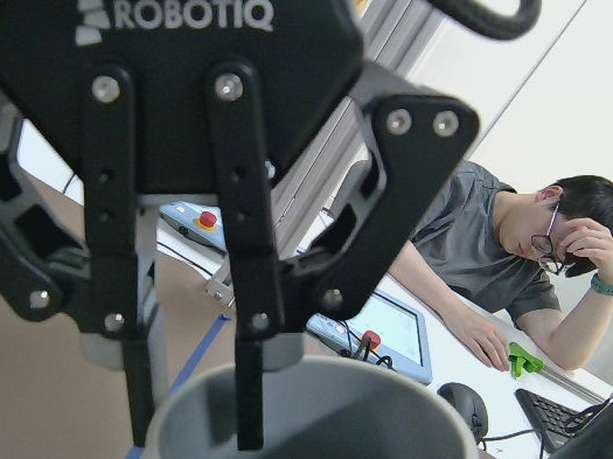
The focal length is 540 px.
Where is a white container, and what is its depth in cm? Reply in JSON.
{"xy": [367, 451], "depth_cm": 18.1}
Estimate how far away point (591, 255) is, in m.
1.055
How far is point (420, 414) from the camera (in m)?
0.167
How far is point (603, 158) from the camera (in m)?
2.246
